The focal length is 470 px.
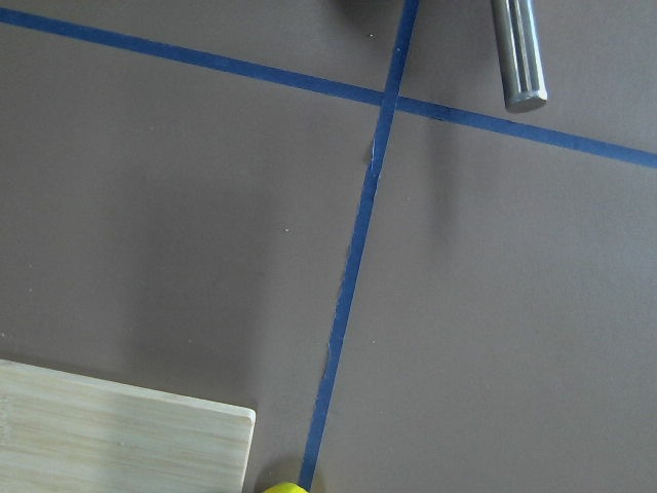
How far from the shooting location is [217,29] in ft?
1.090

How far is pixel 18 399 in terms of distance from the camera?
1.067 ft

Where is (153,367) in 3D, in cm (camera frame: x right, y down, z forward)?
(-12.6, 8.7, 33.9)

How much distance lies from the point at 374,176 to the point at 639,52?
21.0cm

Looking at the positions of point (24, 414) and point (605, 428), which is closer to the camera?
point (24, 414)

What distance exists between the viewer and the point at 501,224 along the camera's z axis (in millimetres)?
341

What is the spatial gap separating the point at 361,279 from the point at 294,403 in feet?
0.333

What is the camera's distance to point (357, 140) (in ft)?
1.105

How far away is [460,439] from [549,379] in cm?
7.8

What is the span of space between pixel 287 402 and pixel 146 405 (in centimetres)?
9.8

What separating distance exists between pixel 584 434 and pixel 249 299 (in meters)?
0.265

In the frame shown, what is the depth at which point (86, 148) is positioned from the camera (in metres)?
0.333

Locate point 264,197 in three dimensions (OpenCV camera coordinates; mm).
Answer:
(-46, -34, 337)

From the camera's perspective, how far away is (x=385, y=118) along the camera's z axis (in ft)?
1.104

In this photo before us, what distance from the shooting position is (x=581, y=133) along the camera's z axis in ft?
1.115

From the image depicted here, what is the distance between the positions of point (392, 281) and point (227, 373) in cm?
13.6

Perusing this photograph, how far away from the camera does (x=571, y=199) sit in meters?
0.341

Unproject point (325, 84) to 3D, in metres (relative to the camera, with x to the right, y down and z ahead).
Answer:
(-0.003, -0.113, 0.335)

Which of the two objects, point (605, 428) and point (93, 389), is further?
point (605, 428)

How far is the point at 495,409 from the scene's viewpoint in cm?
34.6
